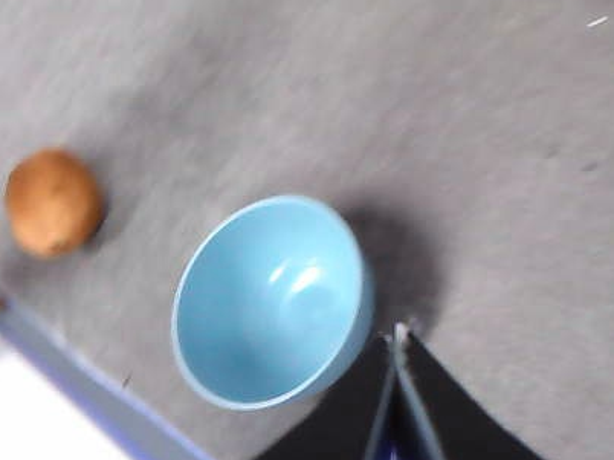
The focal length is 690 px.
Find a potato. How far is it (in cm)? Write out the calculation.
Pixel: (55, 205)
Edge pixels: (29, 158), (74, 248)
Apparent span = √((74 − 29)² + (248 − 158)²) = 101 px
Physical span ≈ 7.6 cm
Depth = focal length × physical span ÷ apparent span = 690 × 7.6 ÷ 101 = 51.9 cm
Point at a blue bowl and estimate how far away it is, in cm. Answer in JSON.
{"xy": [272, 307], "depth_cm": 43.4}
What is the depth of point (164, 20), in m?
0.603
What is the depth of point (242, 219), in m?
0.411
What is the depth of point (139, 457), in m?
0.445
